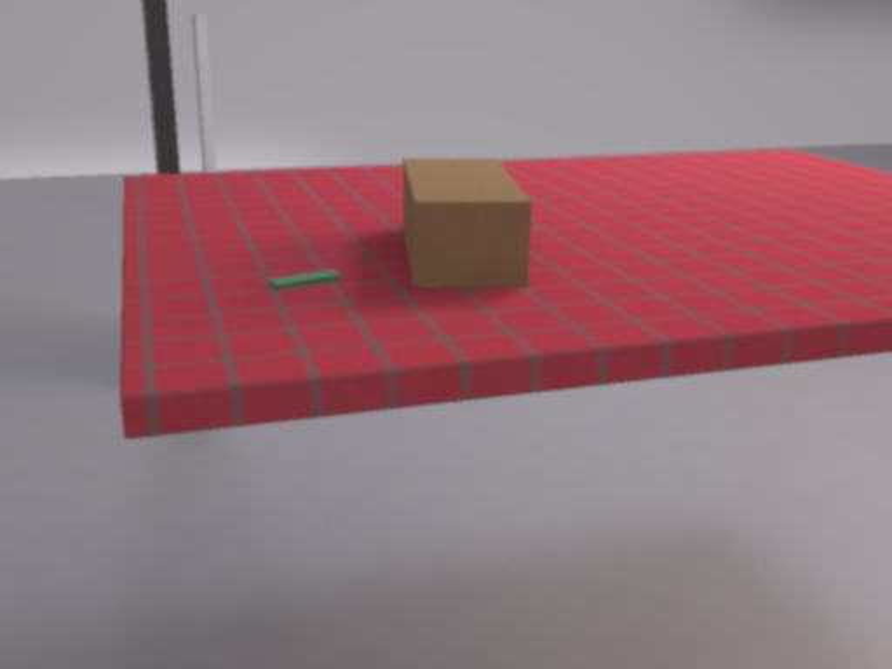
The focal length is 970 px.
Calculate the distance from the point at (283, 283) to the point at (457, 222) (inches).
6.2
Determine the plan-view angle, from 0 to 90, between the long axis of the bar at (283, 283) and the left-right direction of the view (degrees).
34
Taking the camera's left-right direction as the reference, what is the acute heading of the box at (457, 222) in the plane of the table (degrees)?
85
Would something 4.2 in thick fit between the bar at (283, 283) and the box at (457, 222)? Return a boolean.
False
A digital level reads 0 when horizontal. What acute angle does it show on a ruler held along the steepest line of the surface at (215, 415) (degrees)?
90
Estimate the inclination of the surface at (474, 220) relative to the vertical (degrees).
0
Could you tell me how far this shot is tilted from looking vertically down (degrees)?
71
